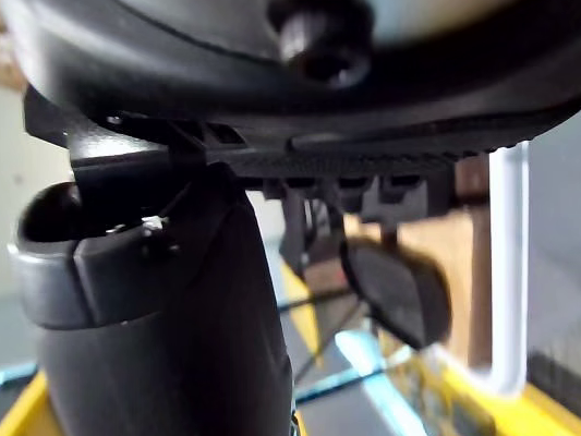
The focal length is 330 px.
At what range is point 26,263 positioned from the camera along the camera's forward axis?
46 millimetres

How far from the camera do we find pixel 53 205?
2.56 inches

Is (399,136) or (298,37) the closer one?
(298,37)

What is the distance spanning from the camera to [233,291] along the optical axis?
63mm

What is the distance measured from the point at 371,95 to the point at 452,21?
16 mm

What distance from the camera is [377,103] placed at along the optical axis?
6.1 centimetres

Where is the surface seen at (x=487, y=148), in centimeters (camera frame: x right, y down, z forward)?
(4.8, -1.7, 8.1)

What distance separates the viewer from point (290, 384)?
8.6 centimetres

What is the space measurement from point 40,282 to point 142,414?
26 millimetres

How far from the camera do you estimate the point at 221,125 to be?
2.65 inches

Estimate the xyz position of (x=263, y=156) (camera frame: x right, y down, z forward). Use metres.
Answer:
(-0.006, -0.014, 0.077)

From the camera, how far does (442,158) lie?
0.080 m

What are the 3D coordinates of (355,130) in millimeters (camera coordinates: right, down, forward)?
(13, -18, 68)

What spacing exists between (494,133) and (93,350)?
87mm

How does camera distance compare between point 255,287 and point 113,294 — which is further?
point 255,287

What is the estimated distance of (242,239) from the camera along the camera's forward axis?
0.067m

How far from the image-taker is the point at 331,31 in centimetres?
5.1

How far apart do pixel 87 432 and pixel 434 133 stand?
8.5 centimetres

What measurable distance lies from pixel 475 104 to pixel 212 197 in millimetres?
54

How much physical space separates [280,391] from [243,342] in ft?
0.076
